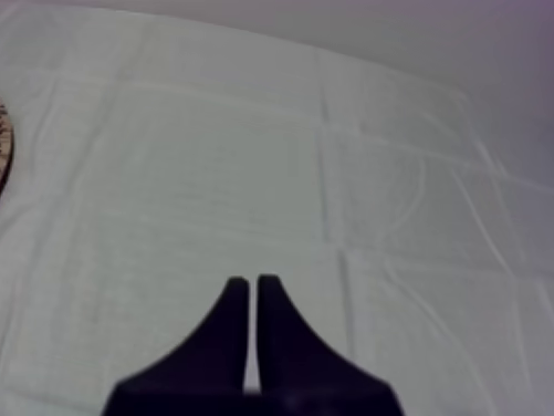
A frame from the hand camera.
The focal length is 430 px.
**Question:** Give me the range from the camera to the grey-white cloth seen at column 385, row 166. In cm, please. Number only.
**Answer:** 45

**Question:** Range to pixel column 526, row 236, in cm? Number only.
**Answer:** 44

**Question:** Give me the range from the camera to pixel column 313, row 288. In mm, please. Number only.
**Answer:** 326

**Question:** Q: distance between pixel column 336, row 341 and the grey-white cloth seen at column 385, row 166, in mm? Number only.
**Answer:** 223

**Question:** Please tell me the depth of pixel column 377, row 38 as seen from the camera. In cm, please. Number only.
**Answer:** 60

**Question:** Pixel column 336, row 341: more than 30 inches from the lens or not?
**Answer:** no

